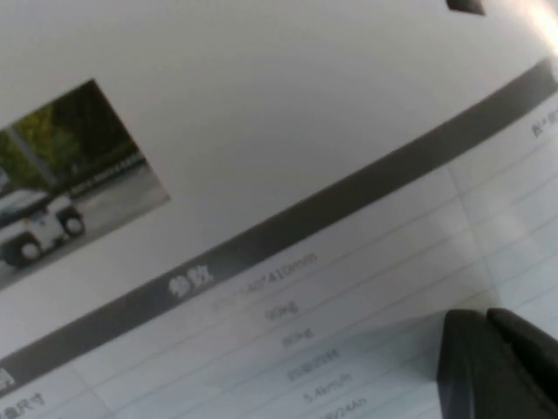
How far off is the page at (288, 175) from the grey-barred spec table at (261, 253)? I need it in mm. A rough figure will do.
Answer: Close to 16 millimetres.
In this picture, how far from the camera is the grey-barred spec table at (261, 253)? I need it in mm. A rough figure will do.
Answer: Estimated at 101 millimetres.
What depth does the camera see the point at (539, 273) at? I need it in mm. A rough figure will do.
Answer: Somewhere near 112 millimetres.
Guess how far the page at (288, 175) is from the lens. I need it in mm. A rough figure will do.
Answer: Somewhere near 98 millimetres.
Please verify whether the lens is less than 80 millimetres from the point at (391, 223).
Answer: No
